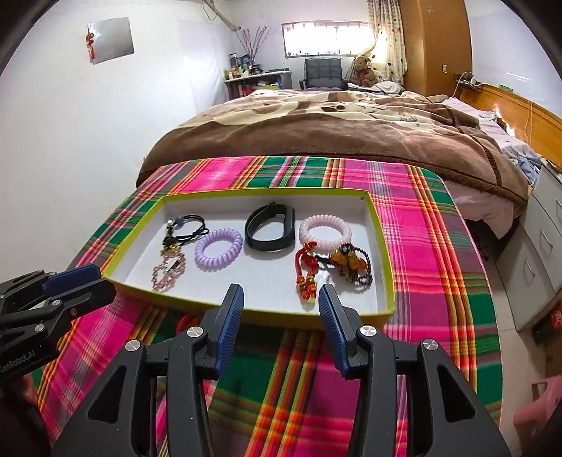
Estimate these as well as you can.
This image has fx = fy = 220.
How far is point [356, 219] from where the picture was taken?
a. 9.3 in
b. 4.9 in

a.

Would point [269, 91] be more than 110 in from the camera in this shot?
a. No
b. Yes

a.

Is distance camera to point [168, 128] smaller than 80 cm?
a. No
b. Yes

a.

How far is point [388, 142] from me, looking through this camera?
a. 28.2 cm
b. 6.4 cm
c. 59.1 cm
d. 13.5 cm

c.

